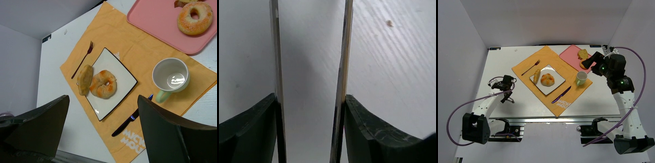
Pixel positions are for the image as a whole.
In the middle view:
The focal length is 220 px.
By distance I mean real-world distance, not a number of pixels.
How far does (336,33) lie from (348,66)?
1.37 inches

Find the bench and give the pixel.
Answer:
(422, 23)

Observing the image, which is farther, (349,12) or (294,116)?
(294,116)

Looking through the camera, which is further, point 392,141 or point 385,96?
point 385,96

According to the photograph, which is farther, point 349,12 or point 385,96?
point 385,96

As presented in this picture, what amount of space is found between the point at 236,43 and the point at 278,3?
0.184 feet

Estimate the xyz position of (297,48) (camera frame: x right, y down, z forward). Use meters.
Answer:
(-0.029, -0.032, 0.210)

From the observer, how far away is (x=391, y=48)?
0.211 meters

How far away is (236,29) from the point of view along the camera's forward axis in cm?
20.3

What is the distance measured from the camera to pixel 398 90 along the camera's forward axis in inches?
8.81

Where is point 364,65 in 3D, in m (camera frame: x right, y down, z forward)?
(0.037, -0.016, 0.215)

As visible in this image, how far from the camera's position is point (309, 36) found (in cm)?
20.6

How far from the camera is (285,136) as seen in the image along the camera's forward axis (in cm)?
23.7

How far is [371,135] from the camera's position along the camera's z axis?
80mm

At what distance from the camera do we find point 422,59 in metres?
0.215

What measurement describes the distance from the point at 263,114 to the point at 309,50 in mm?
114

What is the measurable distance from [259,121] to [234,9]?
143mm

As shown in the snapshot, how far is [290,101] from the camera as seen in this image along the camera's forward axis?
225 millimetres
